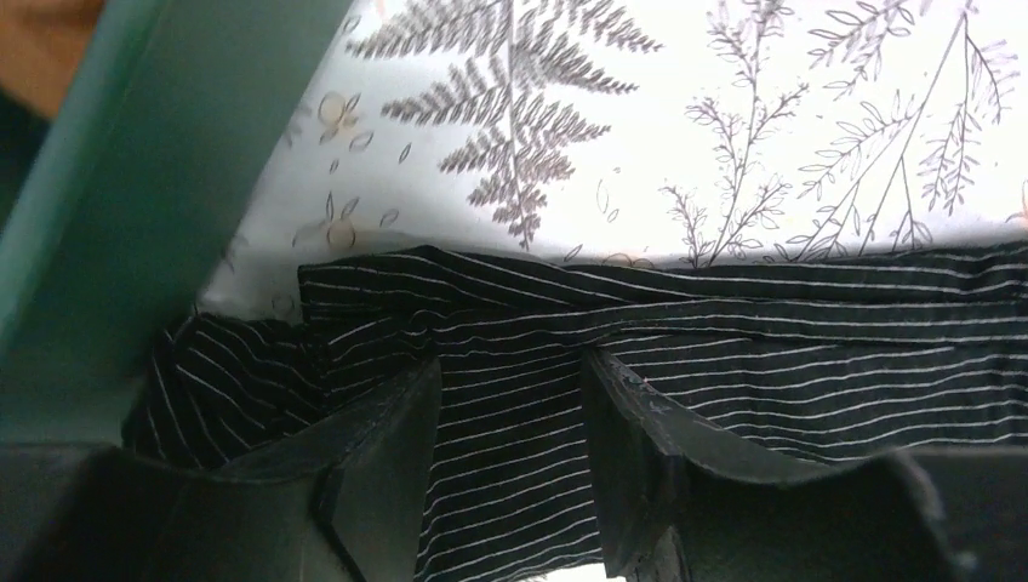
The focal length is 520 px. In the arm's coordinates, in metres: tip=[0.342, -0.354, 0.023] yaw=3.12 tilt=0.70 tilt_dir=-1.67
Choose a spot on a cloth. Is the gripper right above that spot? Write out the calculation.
Cloth: at (851, 358)
Spot straight below the gripper: (508, 358)
Offset right in the image ~ 0.104 m
Offset up in the image ~ -0.001 m
Image right, in the arm's axes = (cos(yaw), sin(yaw)) = (cos(3.12), sin(3.12)) = (-1.000, 0.022)
Image up, in the arm's axes = (-sin(yaw), cos(yaw)) = (-0.022, -1.000)
Move = offset right * image right + offset up * image up = 0.104 * (-1.000, 0.022) + (-0.001) * (-0.022, -1.000) = (-0.104, 0.003) m
Goal = tip + move = (0.342, -0.354) + (-0.104, 0.003) = (0.238, -0.351) m
Distance to move = sqrt((-0.104)**2 + 0.003**2) = 0.104 m
Lined up (within 0.02 m)? 0.104 >= 0.02, so no
